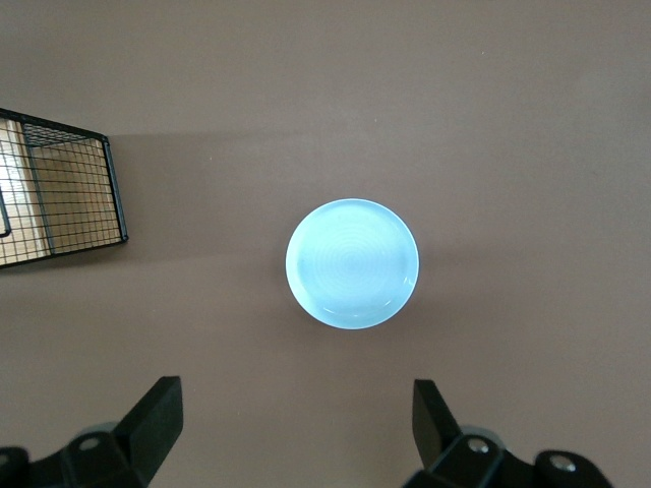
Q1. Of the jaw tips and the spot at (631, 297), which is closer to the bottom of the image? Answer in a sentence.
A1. The jaw tips are nearer the bottom of the image than the spot at (631, 297).

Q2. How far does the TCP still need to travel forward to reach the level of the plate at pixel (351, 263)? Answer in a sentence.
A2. For the fingertips to be even with the plate at pixel (351, 263), the arm must advance 15.8 inches.

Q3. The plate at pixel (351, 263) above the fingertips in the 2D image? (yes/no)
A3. Yes.

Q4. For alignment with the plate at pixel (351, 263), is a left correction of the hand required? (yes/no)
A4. No.

